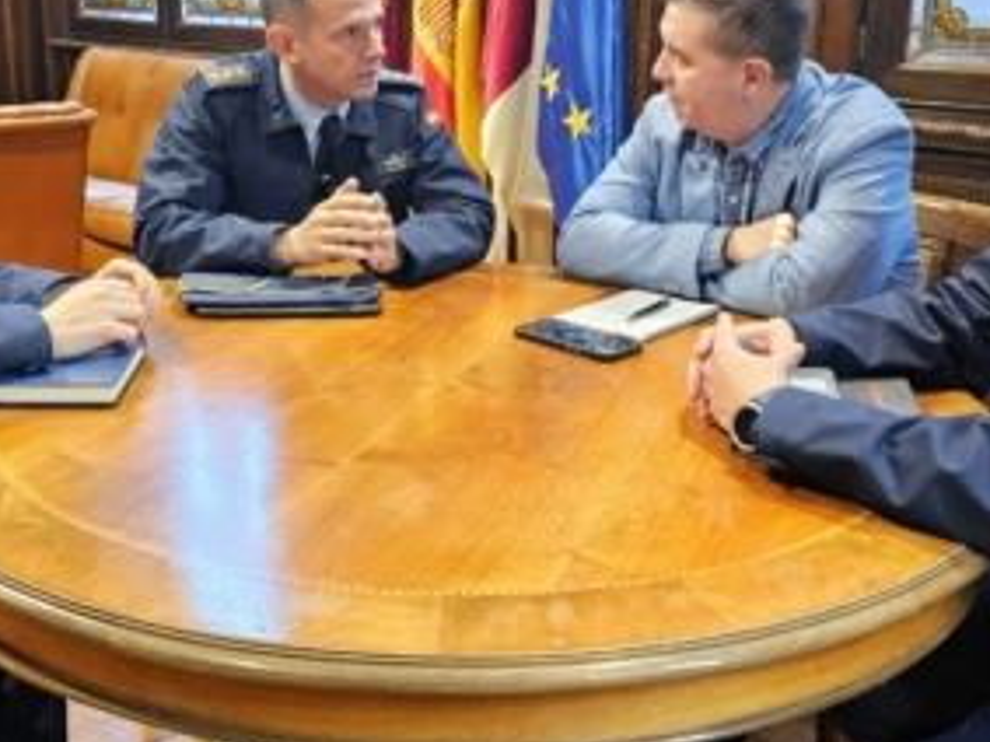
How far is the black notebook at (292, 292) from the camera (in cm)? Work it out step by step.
Edge pixels: (178, 295), (382, 295)
True size ≈ 29.0 cm
Apparent size = 382 - 178 = 204 px
Focal length ≈ 1150 px
Distance = focal length * true size / apparent size = 1150 * 29.0 / 204 = 163.5 cm
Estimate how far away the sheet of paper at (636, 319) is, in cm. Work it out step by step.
Edge pixels: (555, 316), (718, 309)
True size ≈ 22.6 cm
Apparent size = sqrt((718 - 555)^2 + (316 - 309)^2) = 163 px
Distance = focal length * true size / apparent size = 1150 * 22.6 / 163 = 159.4 cm
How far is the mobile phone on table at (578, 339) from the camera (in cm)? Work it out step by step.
Edge pixels: (520, 324), (635, 354)
True size ≈ 15.1 cm
Apparent size = sqrt((635 - 520)^2 + (354 - 324)^2) = 119 px
Distance = focal length * true size / apparent size = 1150 * 15.1 / 119 = 145.9 cm
